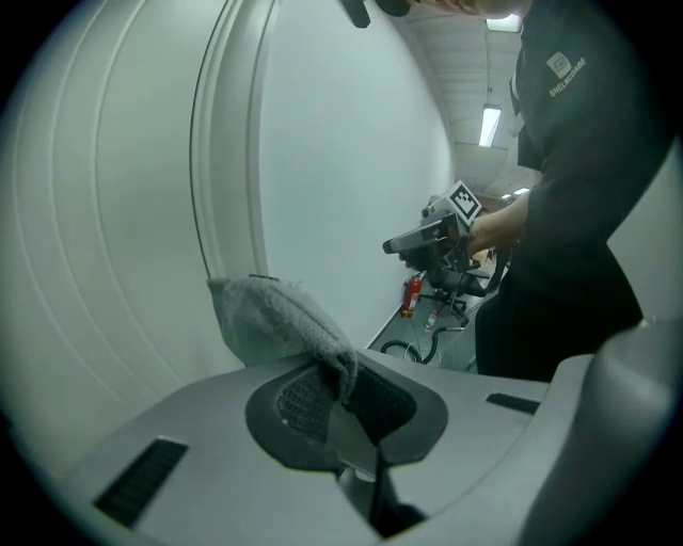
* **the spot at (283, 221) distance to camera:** 36.5 cm.
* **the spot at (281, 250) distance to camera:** 38.5 cm.
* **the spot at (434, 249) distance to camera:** 24.6 cm.
